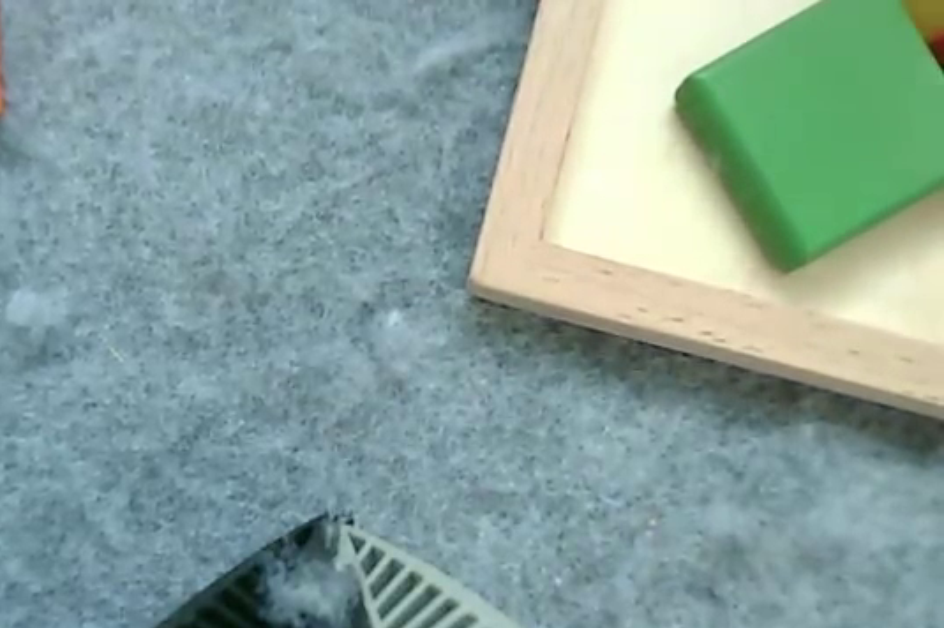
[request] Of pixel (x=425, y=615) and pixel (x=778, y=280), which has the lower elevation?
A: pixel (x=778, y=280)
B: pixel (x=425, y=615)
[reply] A
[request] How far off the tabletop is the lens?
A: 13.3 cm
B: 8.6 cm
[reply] A
